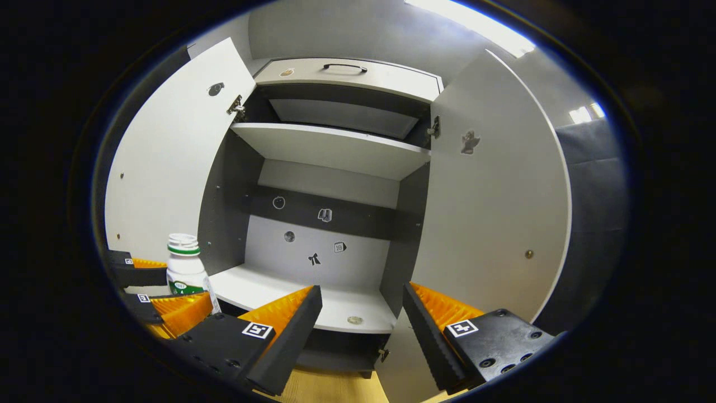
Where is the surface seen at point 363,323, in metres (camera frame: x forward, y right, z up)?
(0.315, 0.011, -0.294)

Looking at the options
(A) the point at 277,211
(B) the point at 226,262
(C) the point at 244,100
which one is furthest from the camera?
(A) the point at 277,211

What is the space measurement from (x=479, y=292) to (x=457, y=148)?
0.229m

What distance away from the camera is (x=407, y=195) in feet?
1.558

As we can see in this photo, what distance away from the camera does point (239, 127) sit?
312mm

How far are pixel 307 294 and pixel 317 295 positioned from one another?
1.1 cm

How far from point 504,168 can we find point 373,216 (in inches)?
17.13

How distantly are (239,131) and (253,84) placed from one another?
0.498 feet

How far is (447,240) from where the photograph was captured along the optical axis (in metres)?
0.233

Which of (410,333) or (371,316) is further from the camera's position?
(371,316)

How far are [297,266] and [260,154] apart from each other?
42.6cm

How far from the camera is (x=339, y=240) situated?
0.537 metres

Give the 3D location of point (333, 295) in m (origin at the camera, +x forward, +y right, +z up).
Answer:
(0.449, -0.073, -0.288)

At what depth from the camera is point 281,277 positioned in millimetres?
487

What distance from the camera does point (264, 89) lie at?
0.334 metres

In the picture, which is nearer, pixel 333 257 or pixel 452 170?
pixel 452 170

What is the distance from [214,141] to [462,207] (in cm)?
47.1

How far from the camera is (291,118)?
53.0cm

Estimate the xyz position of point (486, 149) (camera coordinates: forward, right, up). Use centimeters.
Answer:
(17.0, 15.7, 7.8)

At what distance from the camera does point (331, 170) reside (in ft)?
1.817

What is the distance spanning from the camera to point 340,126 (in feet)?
1.841

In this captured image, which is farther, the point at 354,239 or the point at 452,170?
the point at 354,239

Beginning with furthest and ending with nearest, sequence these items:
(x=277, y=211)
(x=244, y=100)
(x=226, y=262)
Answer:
(x=277, y=211) → (x=226, y=262) → (x=244, y=100)
